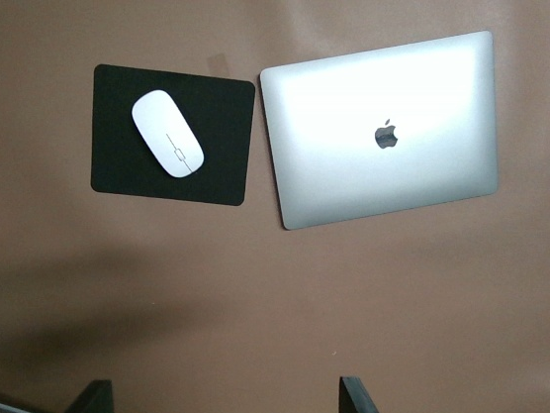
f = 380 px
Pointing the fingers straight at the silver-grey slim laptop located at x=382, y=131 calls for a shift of 0.181 m to the right and 0.177 m up.
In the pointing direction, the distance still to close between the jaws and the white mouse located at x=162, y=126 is 0.330 m.
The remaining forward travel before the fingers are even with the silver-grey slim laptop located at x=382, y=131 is 0.356 m.
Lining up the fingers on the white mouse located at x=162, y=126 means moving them 0.102 m to the left and 0.178 m up.
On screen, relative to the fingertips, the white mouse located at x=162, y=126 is higher.
